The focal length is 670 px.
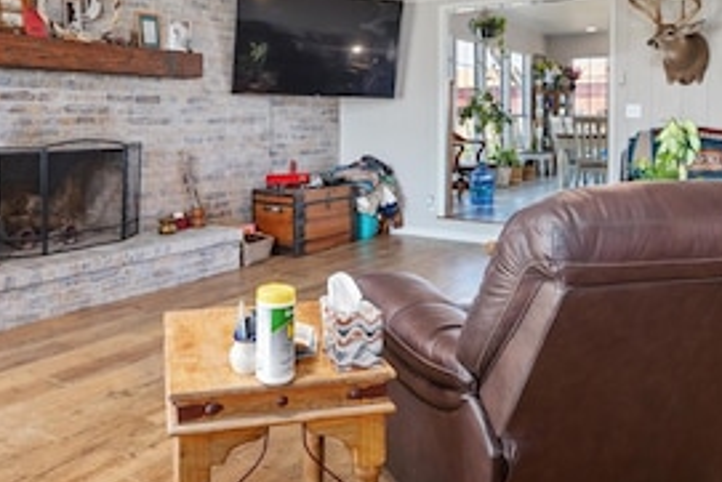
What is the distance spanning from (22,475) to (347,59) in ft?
15.3

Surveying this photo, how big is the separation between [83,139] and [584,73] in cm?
941

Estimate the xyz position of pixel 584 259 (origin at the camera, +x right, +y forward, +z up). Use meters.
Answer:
(0.42, 1.32, -0.02)

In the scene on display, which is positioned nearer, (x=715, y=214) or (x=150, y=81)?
(x=715, y=214)

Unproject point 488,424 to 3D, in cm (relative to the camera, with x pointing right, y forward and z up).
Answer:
(28, 161, -39)

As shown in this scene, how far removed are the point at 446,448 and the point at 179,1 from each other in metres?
4.32

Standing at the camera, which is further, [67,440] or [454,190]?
[454,190]

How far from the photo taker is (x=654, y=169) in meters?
2.82

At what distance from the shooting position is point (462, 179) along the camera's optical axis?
26.7 ft

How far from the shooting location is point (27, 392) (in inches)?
115

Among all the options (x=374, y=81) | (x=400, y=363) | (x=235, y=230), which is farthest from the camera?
(x=374, y=81)

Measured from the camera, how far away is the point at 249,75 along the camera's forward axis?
5590 millimetres

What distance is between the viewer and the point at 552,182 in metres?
10.7

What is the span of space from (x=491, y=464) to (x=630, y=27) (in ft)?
15.9

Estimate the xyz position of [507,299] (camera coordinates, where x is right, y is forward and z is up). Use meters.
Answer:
(0.30, 1.46, -0.11)

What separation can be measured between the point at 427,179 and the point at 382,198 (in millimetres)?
505

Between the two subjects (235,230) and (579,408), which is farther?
(235,230)

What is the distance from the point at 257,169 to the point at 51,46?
2418 millimetres

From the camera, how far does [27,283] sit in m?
3.76

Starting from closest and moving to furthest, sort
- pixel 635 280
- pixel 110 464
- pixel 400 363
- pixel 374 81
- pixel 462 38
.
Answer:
pixel 635 280
pixel 400 363
pixel 110 464
pixel 374 81
pixel 462 38

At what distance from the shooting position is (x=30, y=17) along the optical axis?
3.86 metres

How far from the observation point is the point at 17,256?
395 centimetres

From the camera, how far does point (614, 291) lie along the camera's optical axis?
1.36 meters
